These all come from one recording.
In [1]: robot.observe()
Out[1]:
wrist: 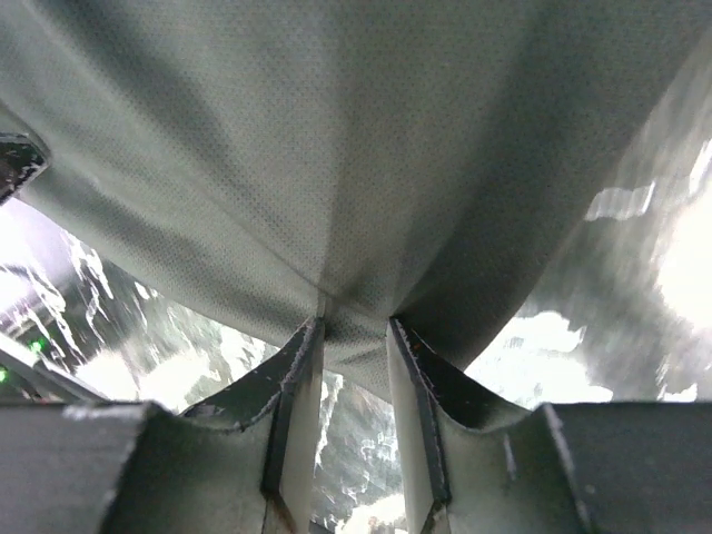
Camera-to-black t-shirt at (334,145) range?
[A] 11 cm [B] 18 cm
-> [A]
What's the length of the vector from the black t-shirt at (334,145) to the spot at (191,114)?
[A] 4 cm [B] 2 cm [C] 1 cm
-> [A]
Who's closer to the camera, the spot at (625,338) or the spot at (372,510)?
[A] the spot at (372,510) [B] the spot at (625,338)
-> [B]
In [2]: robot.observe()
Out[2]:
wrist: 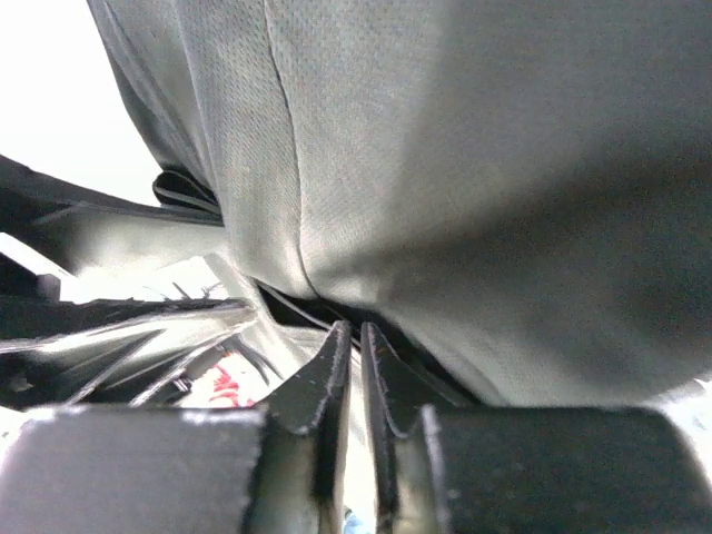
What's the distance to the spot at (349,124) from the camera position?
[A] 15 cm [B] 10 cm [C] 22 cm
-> [B]
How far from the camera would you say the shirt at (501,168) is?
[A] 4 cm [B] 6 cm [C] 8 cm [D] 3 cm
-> [C]
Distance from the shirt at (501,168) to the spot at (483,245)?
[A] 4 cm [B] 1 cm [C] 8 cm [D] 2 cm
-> [D]
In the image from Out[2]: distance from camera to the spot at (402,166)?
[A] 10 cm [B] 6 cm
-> [A]
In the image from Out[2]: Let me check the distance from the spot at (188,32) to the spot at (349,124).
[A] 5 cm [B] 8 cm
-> [A]
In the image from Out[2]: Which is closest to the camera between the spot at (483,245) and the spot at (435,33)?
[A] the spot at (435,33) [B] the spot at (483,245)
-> [A]
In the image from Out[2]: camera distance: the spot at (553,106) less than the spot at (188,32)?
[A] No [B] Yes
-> [B]
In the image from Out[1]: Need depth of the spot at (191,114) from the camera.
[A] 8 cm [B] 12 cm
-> [B]
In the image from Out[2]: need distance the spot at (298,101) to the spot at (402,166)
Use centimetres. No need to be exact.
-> 3 cm.
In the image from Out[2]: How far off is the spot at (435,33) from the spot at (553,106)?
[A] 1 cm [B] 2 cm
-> [B]
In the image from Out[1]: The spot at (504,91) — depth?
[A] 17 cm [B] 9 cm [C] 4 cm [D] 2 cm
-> [B]
